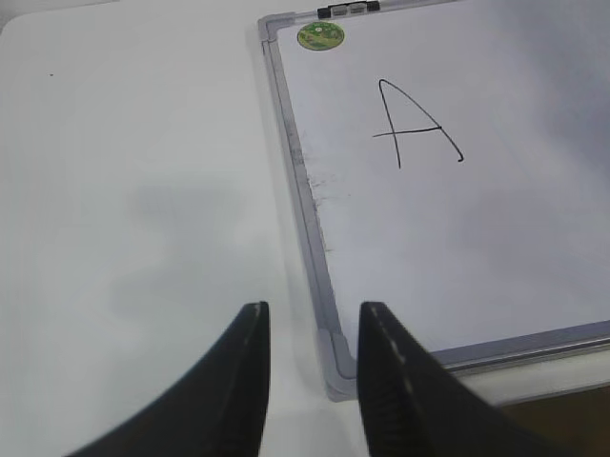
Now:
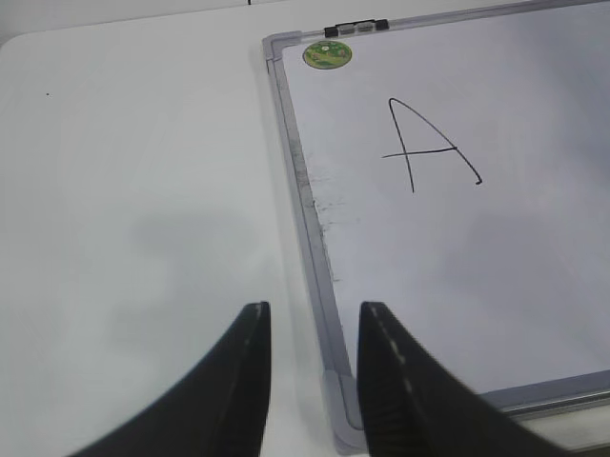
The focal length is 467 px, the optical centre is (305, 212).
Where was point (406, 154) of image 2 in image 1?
[394, 133]
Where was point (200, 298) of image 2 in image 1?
[204, 267]
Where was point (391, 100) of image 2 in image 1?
[381, 81]
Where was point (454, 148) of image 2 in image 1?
[439, 127]
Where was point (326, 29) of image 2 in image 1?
[319, 11]
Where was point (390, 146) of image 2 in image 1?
[378, 125]
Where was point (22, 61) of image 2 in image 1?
[24, 43]
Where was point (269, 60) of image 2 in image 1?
[264, 41]
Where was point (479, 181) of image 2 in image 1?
[461, 158]
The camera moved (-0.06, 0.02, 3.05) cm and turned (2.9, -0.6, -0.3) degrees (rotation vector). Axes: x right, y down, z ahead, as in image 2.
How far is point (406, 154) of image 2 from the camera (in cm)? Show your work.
Same point in image 1: (394, 133)
Lens distortion: small
Corrected for the turn = (394, 133) rotated by (-2.9, 0.6, 0.3) degrees = (399, 157)
Shift in x = 399 − 406 = -7 px, too small to triangulate
Estimated depth ≈ 42.3 cm
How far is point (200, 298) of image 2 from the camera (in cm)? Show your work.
Same point in image 1: (204, 267)
Lens distortion: small
Corrected for the turn = (204, 267) rotated by (-2.9, 0.6, 0.3) degrees = (208, 290)
Shift in x = 208 − 200 = 8 px, too small to triangulate
Estimated depth ≈ 35.5 cm
